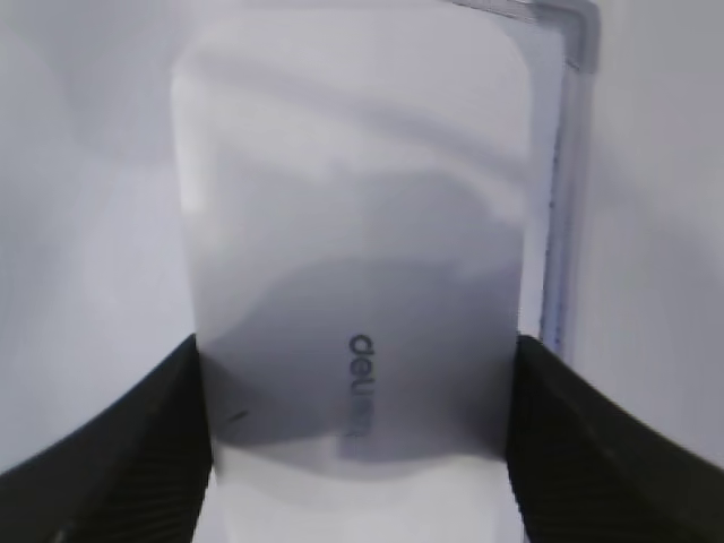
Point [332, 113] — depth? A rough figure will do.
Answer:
4 in
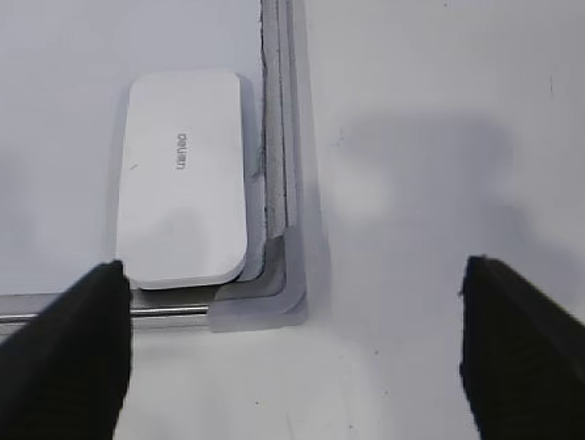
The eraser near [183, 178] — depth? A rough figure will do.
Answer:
13 in
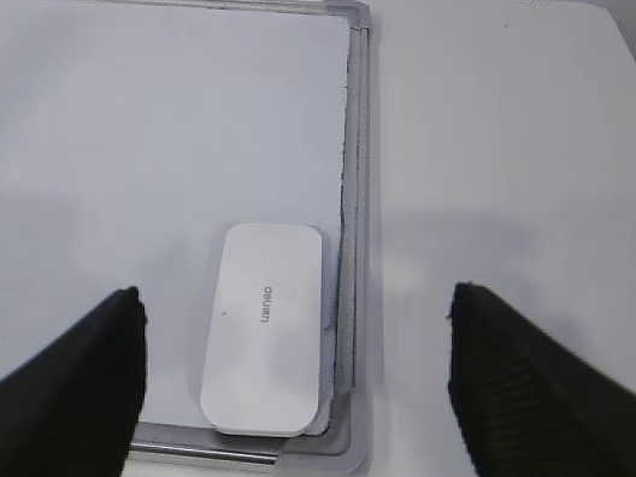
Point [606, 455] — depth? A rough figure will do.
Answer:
3 in
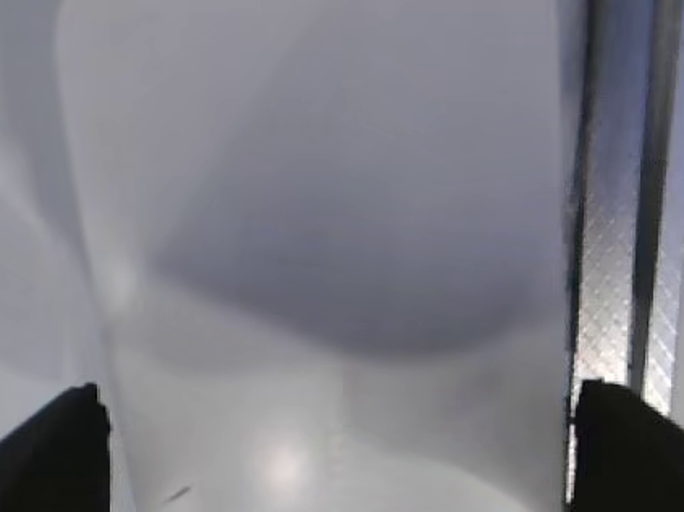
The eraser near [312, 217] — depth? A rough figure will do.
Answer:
5 in
